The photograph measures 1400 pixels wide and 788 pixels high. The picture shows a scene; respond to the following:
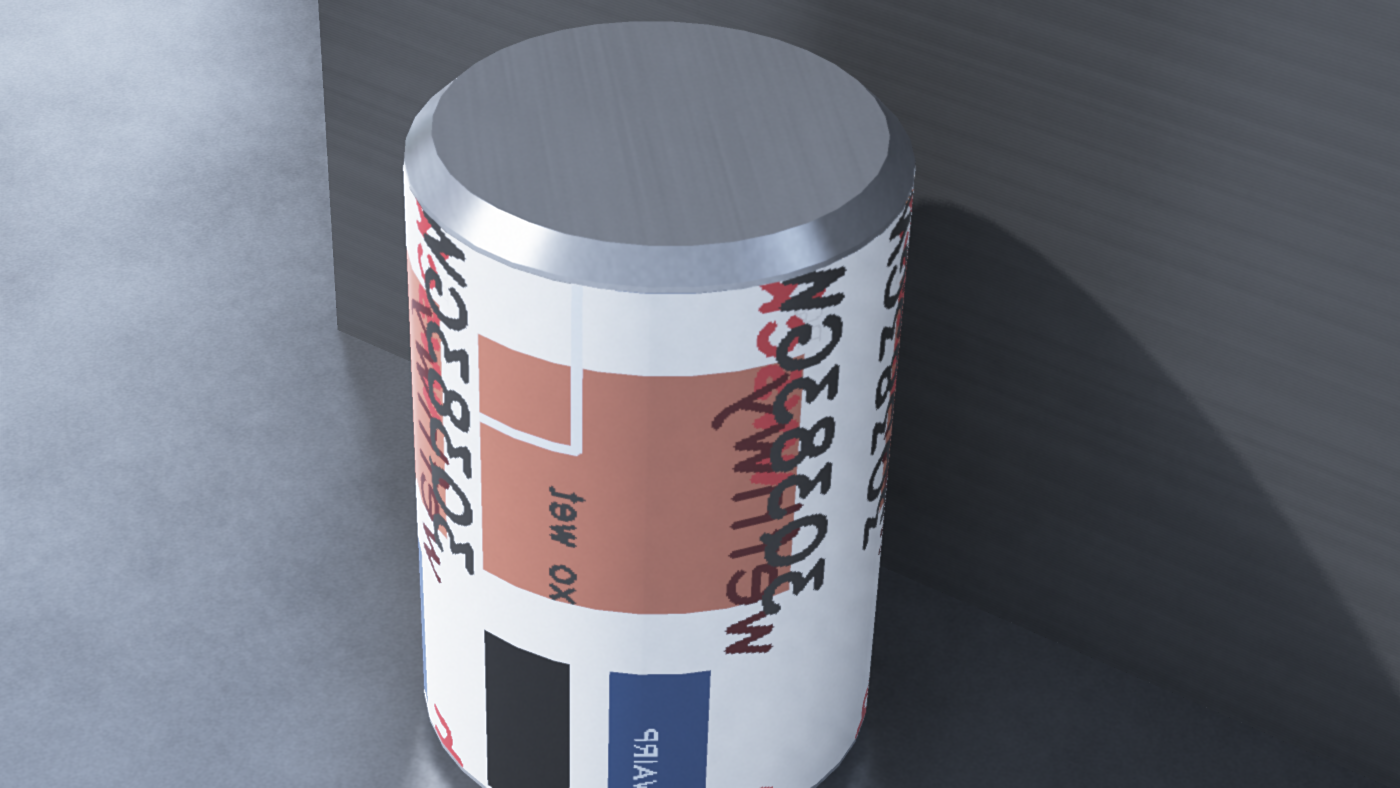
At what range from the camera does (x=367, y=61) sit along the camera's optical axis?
0.483 meters

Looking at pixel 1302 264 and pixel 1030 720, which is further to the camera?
pixel 1030 720

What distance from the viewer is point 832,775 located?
422 millimetres

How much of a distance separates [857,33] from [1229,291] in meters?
0.072

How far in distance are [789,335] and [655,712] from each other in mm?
68

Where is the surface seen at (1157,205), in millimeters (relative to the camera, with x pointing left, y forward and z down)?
(-70, 397, -29)

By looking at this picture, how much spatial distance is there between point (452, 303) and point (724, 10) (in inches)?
3.59

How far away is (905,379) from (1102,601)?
5.1cm

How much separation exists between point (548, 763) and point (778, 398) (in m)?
0.076

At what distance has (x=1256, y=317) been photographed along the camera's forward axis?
396mm

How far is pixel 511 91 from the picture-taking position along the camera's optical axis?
38.0cm

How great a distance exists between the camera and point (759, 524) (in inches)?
14.67

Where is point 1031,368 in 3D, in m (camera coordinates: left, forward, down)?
(-0.055, 0.426, -0.004)

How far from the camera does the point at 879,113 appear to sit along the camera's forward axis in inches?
14.89

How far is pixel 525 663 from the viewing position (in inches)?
15.33

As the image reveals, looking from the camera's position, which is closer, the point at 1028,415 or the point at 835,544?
the point at 835,544

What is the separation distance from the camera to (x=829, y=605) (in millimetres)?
392

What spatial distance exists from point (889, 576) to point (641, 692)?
0.091m

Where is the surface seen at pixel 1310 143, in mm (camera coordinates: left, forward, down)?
(-89, 377, -36)

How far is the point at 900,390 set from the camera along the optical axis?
445mm

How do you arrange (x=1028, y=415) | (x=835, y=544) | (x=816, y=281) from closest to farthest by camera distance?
(x=816, y=281)
(x=835, y=544)
(x=1028, y=415)

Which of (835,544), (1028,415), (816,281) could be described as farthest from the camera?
(1028,415)

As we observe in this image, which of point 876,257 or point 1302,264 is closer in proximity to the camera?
point 876,257
